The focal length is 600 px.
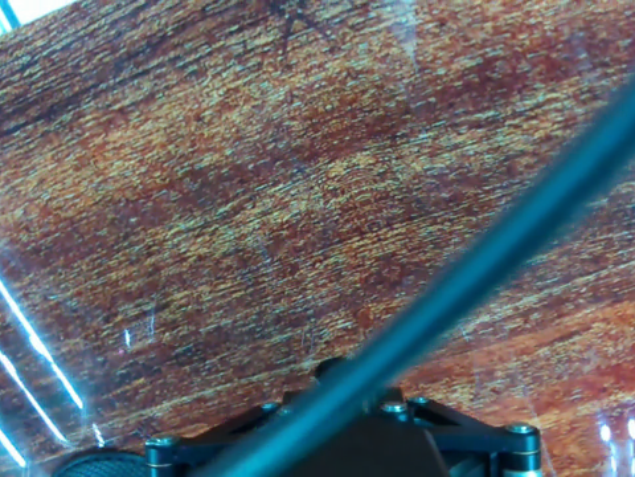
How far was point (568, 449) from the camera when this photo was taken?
0.290 meters

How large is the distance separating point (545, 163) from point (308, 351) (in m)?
0.133

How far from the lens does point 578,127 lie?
0.753ft

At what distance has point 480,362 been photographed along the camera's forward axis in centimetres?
27.4

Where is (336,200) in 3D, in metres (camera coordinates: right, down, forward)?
(0.008, -0.016, 0.249)

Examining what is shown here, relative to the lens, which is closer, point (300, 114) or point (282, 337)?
point (300, 114)

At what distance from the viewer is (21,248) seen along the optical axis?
267 millimetres

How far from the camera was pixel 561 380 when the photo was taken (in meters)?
0.275

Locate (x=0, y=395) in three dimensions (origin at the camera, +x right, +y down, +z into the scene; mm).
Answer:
(-155, 77, 301)

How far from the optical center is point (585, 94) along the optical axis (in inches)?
8.83

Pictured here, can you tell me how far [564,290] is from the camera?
25.7 centimetres

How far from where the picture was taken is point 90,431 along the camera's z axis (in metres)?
0.306

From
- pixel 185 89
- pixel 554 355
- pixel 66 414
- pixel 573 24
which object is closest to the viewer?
pixel 573 24

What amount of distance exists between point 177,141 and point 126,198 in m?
0.035

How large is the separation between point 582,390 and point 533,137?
4.96 inches

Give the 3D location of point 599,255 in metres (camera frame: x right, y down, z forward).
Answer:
(0.120, 0.007, 0.249)

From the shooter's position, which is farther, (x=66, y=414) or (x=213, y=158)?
(x=66, y=414)

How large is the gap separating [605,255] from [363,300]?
0.105 meters

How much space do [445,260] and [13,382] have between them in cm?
21.5

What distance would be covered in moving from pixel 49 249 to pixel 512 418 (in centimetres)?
22.7

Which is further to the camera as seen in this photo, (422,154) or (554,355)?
(554,355)

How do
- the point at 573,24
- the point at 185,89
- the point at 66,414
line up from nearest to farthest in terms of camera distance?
the point at 573,24 < the point at 185,89 < the point at 66,414

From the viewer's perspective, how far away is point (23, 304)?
0.279 meters
